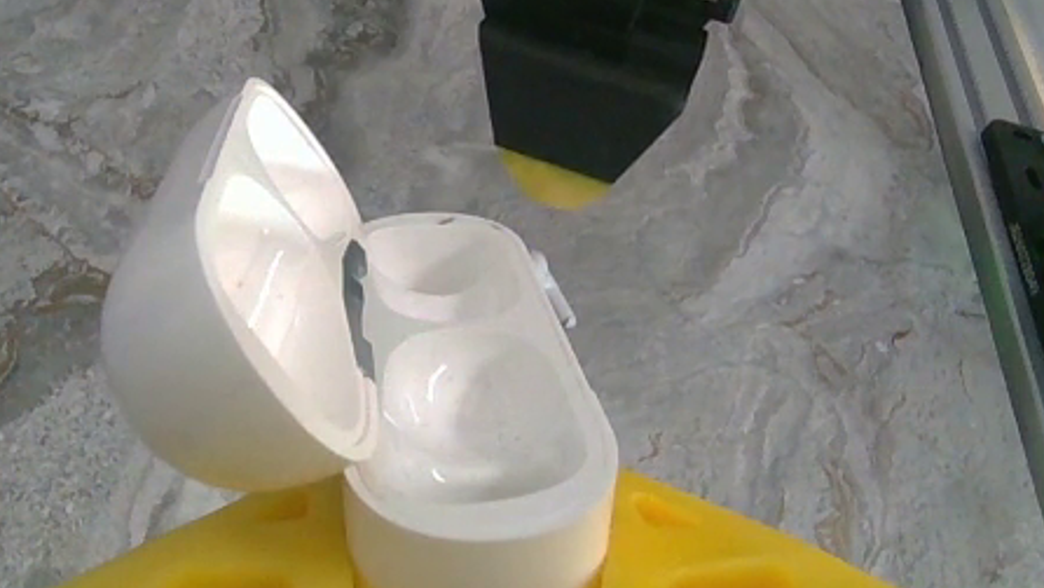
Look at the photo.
Operator: I need the length of the lid. Answer in cm.
Robot: Estimated 3.3 cm.
Operator: For the log: distance between the white glossy plastic charging case at (459, 422) and the lid at (237, 375)? Answer in cm.
Robot: About 1.9 cm apart.
